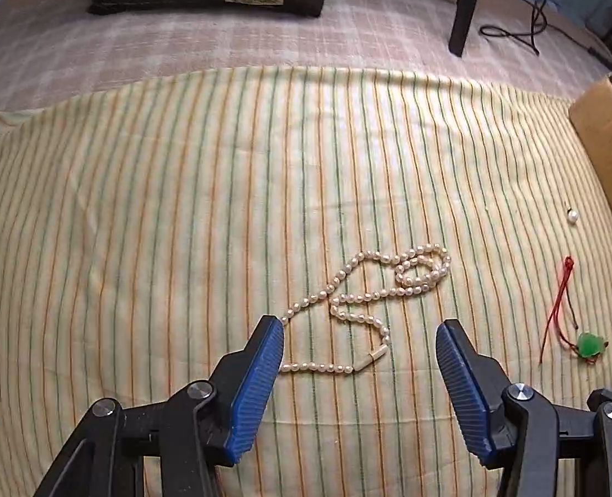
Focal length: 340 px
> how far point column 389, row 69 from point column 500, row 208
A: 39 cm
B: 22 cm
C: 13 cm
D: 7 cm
C
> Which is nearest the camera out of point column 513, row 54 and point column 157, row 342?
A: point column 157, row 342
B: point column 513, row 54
A
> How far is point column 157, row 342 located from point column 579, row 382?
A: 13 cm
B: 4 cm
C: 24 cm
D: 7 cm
C
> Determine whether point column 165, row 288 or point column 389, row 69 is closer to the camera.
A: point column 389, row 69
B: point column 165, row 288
B
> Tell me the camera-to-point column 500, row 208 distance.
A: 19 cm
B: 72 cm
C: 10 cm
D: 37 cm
A
